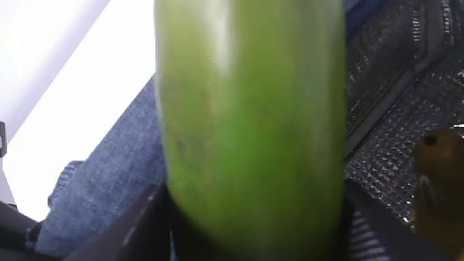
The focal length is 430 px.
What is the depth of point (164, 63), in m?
0.09
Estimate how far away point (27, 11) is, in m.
0.59
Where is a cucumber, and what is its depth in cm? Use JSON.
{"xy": [250, 32], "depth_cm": 7.8}
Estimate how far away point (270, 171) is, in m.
0.09
